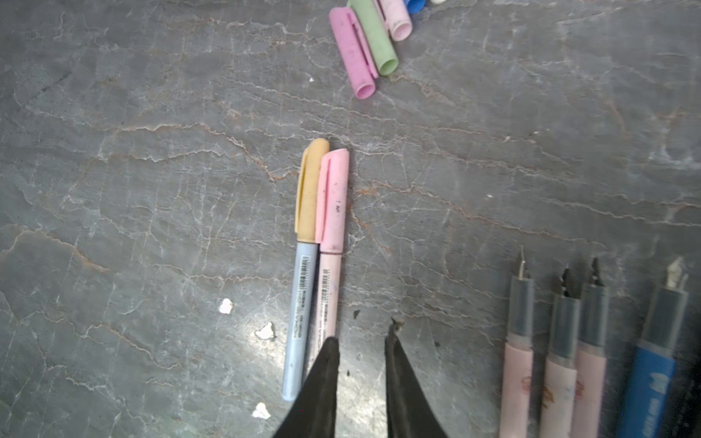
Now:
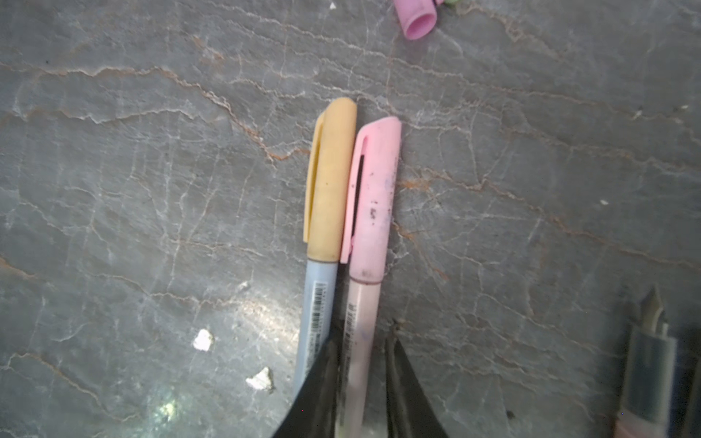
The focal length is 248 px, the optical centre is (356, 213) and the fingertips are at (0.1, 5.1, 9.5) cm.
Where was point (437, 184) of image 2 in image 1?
[382, 190]
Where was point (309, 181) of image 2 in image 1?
[298, 192]
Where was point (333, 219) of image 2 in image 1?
[313, 215]
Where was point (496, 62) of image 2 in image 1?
[416, 110]
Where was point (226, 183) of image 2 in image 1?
[242, 197]
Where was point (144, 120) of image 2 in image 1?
[187, 158]
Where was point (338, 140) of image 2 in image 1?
[317, 164]
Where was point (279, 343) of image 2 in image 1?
[278, 304]
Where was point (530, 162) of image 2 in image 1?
[441, 173]
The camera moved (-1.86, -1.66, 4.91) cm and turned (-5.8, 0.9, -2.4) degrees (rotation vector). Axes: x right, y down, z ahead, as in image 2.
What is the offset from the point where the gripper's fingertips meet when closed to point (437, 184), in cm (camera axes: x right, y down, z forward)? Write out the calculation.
In image 1: (382, 190)
Lens distortion: small
Without the rotation = (382, 190) rotated by (5.8, -0.9, 2.4) degrees = (380, 165)
Parallax in x = 380 − 437 = -57 px
Pixels from centre = 380 − 356 = 24 px
Depth = (focal length × move right − pixels from centre × move ahead) / parallax = (248 × (-1.86) − 24 × 4.91) / (-57) = (-461.28 − 117.84) / (-57) = -579.12 / (-57) = 10.2 cm
Right of the camera = (x − centre x) × depth / focal length = (437 − 356) × 10.2 / 248 = 3.3 cm
Down from the camera = (y − centre y) × depth / focal length = (184 − 213) × 10.2 / 248 = -1.2 cm
From the fingertips = (right, down, depth) − fingertips = (3.3, -1.2, 10.2) − (0.1, 5.1, 9.5) = (3.2, -6.3, 0.7) cm
Would closing now pinch that exact spot? no
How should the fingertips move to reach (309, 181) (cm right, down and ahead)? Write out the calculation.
In image 1: (298, 192)
Lens distortion: small
Without the rotation = (298, 192) rotated by (5.8, -0.9, 2.4) degrees = (294, 164)
Parallax in y = 164 − 181 = -17 px
Pixels from centre = 164 − 213 = -49 px
Depth = (focal length × move down − pixels from centre × move ahead) / parallax = (248 × (-1.66) − (-49) × 4.91) / (-17) = (-411.68 − (-240.59)) / (-17) = -171.09 / (-17) = 10.1 cm
Right of the camera = (x − centre x) × depth / focal length = (309 − 356) × 10.1 / 248 = -1.9 cm
Down from the camera = (y − centre y) × depth / focal length = (181 − 213) × 10.1 / 248 = -1.3 cm
From the fingertips = (right, down, depth) − fingertips = (-1.9, -1.3, 10.1) − (0.1, 5.1, 9.5) = (-2.0, -6.4, 0.6) cm
Would closing now pinch that exact spot? no
